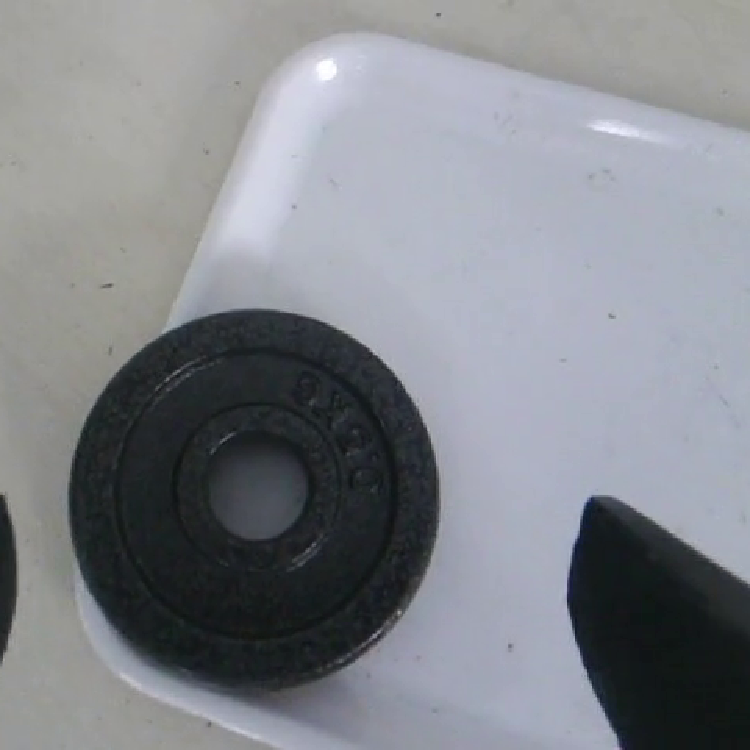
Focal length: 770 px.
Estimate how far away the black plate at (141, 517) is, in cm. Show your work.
True size ≈ 8.9 cm
Edge pixels: (232, 684), (276, 312)
Apparent size = √((276 - 232)² + (684 - 312)²) = 375 px
Distance from the camera = focal length × true size / apparent size = 770 × 8.9 / 375 = 18.3 cm
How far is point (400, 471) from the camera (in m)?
0.190
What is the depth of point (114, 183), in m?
0.236
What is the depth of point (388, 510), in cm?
19.0
